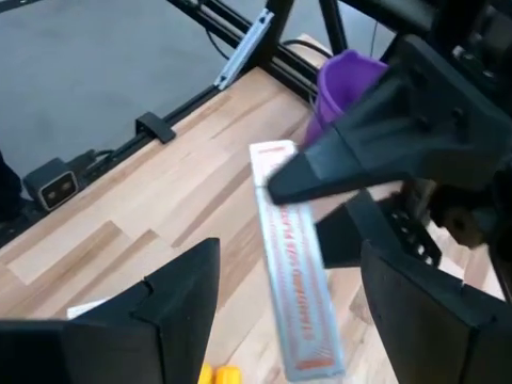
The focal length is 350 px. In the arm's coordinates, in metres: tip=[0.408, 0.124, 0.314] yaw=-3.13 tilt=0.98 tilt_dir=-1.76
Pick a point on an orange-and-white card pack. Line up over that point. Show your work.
Orange-and-white card pack: at (298, 278)
Going straight down, the gripper lands at: (273, 274)
Gap right in the image ≈ 0.009 m
Gap up in the image ≈ -0.001 m
Image right, in the arm's axes = (cos(yaw), sin(yaw)) = (cos(-3.13), sin(-3.13)) = (-1.000, -0.012)
Image up, in the arm's axes = (-sin(yaw), cos(yaw)) = (0.012, -1.000)
Move = gap right × image right + gap up × image up = 0.009 × (-1.000, -0.012) + (-0.001) × (0.012, -1.000) = (-0.009, 0.001) m
Target = tip + move = (0.408, 0.124) + (-0.009, 0.001) = (0.399, 0.125) m
Length of the move = √((-0.009)² + 0.001²) = 0.009 m
Already lined up (within 0.02 m)? 0.009 < 0.02, so yes
